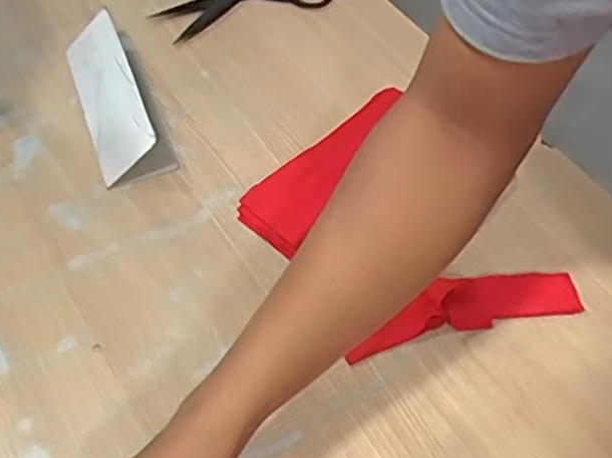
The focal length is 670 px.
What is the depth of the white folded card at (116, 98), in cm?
69.5
